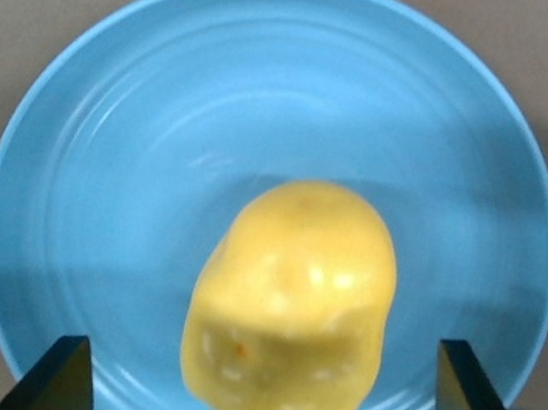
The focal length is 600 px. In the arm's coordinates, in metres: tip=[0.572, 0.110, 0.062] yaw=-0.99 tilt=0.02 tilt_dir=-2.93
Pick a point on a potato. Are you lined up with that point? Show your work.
Potato: at (292, 313)
Where the gripper would land: (273, 325)
Offset right in the picture ≈ 0.006 m
Offset up in the picture ≈ 0.004 m
Picture right, in the arm's axes = (cos(yaw), sin(yaw)) = (cos(-0.99), sin(-0.99)) = (0.549, -0.836)
Picture up, in the arm's axes = (-sin(yaw), cos(yaw)) = (0.836, 0.549)
Move = offset right × picture right + offset up × picture up = 0.006 × (0.549, -0.836) + 0.004 × (0.836, 0.549) = (0.007, -0.003) m
New position = tip + move = (0.572, 0.110) + (0.007, -0.003) = (0.579, 0.107) m
Distance to move = √(0.007² + (-0.003)²) = 0.008 m
Lined up (within 0.02 m)? 0.008 < 0.02, so yes
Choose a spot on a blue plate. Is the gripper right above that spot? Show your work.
Blue plate: at (121, 165)
Where the gripper would land: (273, 325)
Offset right in the picture ≈ -0.057 m
Offset up in the picture ≈ 0.043 m
Picture right, in the arm's axes = (cos(yaw), sin(yaw)) = (cos(-0.99), sin(-0.99)) = (0.549, -0.836)
Picture up, in the arm's axes = (-sin(yaw), cos(yaw)) = (0.836, 0.549)
Move = offset right × picture right + offset up × picture up = -0.057 × (0.549, -0.836) + 0.043 × (0.836, 0.549) = (0.005, 0.071) m
New position = tip + move = (0.572, 0.110) + (0.005, 0.071) = (0.577, 0.181) m
Distance to move = √(0.005² + 0.071²) = 0.071 m
Lined up (within 0.02 m)? 0.071 ≥ 0.02, so no
